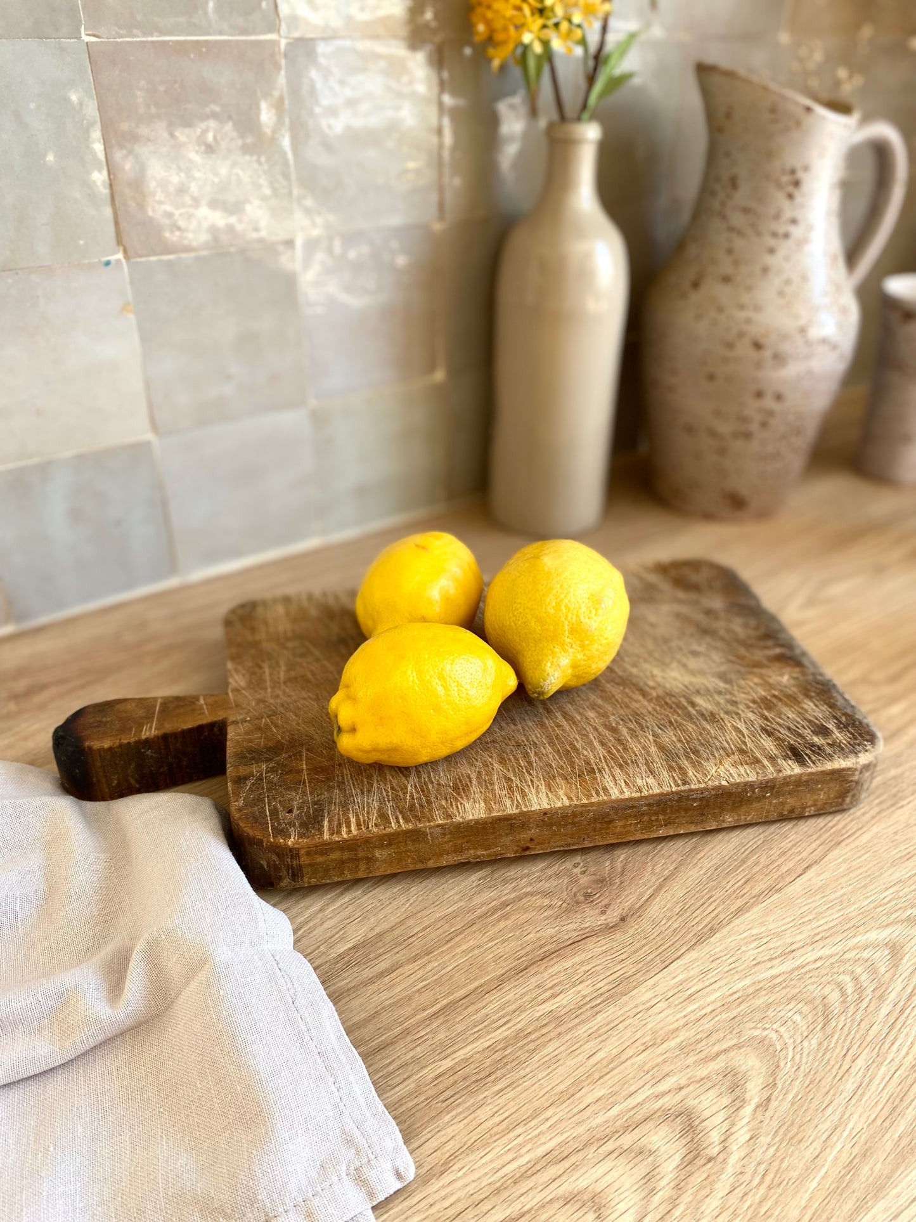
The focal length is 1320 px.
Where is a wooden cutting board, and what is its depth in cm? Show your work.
Pixel: (525, 775)
Edges: (61, 769), (861, 720)
Apparent size = √((861 − 61)² + (769 − 720)²) = 801 px
Real size ≈ 38.1 cm
Depth = focal length × real size ÷ apparent size = 1320 × 38.1 ÷ 801 = 62.8 cm
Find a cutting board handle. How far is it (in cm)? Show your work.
Pixel: (141, 744)
Edges: (55, 760), (225, 728)
Apparent size = √((225 − 55)² + (760 − 728)²) = 173 px
Real size ≈ 8.2 cm
Depth = focal length × real size ÷ apparent size = 1320 × 8.2 ÷ 173 = 62.6 cm
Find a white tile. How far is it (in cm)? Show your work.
Pixel: (194, 143)
Edges: (163, 40), (229, 246)
Apparent size = √((229 − 163)² + (246 − 40)²) = 216 px
Real size ≈ 11.5 cm
Depth = focal length × real size ÷ apparent size = 1320 × 11.5 ÷ 216 = 70.3 cm
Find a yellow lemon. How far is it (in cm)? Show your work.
Pixel: (418, 694)
Edges: (335, 726), (506, 663)
Apparent size = √((506 − 335)² + (726 − 663)²) = 182 px
Real size ≈ 8.1 cm
Depth = focal length × real size ÷ apparent size = 1320 × 8.1 ÷ 182 = 58.7 cm
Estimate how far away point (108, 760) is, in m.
0.615
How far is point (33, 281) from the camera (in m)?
0.684
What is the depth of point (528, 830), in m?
0.597
